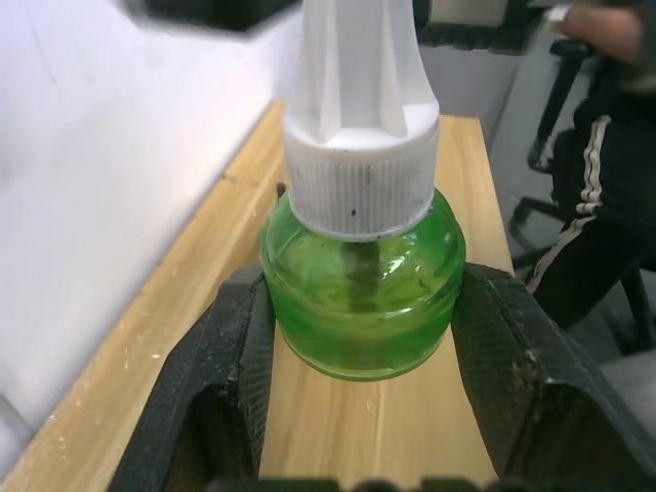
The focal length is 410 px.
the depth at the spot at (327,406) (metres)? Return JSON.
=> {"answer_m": 0.244}
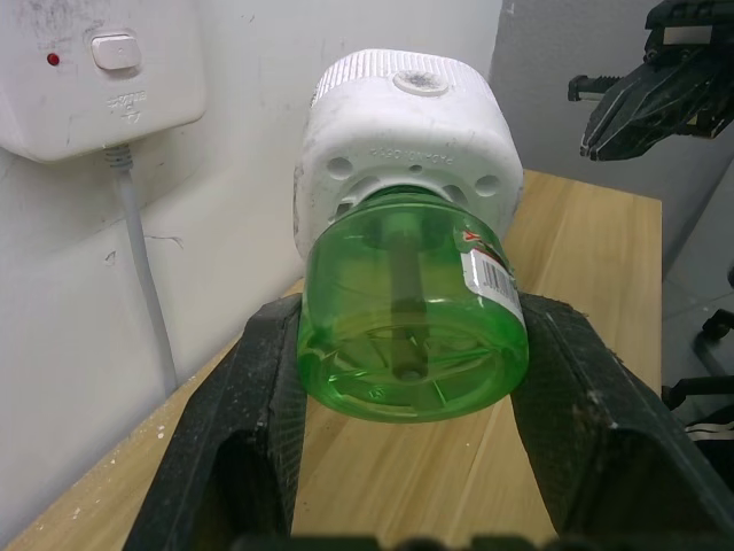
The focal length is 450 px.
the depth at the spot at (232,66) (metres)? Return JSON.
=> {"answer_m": 0.273}
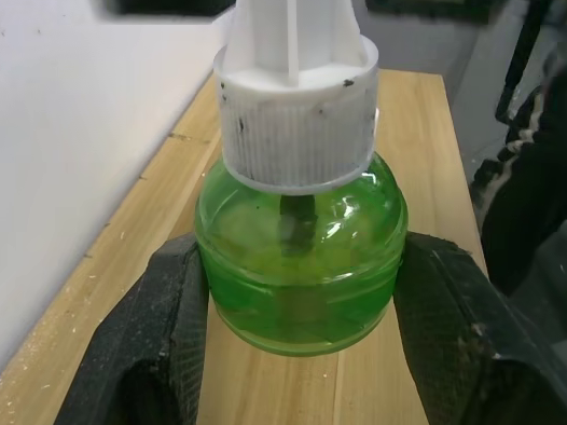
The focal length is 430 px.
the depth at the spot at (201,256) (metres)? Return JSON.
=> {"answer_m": 0.086}
